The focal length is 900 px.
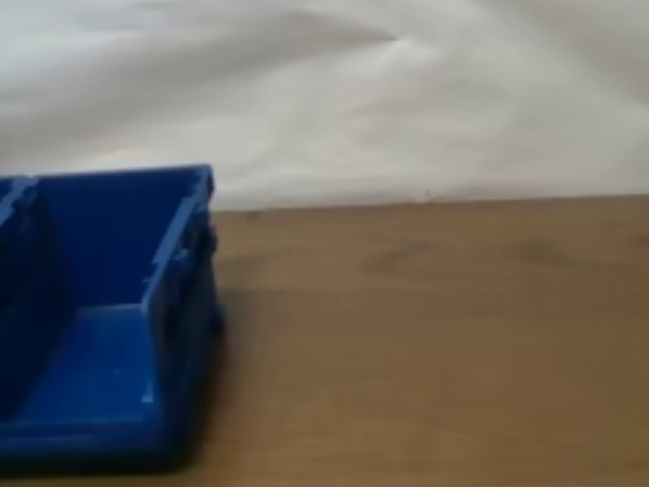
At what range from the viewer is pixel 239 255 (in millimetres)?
569

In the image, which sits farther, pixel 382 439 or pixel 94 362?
pixel 94 362

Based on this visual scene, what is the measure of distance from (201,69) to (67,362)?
0.212 metres

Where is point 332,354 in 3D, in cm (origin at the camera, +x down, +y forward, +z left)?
(5.7, 45.8, -0.5)

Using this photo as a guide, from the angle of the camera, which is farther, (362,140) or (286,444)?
(362,140)

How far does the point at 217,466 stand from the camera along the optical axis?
15.08 inches

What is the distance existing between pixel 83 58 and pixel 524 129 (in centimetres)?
28.3

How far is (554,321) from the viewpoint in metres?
0.469

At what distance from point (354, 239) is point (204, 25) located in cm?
16.0

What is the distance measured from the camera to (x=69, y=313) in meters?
0.501

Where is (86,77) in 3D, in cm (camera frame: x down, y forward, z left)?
(-10.3, 58.7, 15.0)

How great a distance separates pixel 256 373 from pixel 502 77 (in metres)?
0.255

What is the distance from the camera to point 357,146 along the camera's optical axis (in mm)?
596

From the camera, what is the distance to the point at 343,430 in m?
0.398

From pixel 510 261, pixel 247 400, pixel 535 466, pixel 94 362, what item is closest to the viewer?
pixel 535 466

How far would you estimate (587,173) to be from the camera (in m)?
0.595

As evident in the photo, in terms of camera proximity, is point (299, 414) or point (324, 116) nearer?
point (299, 414)

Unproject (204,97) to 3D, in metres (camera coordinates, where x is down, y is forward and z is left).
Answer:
(-0.092, 0.587, 0.076)

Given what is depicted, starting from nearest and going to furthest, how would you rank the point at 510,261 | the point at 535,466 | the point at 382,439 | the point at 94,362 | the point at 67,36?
1. the point at 535,466
2. the point at 382,439
3. the point at 94,362
4. the point at 510,261
5. the point at 67,36

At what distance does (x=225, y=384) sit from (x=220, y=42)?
0.233 meters

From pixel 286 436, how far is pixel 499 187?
27.5 centimetres

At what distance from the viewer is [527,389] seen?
0.415 m

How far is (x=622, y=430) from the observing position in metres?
0.381
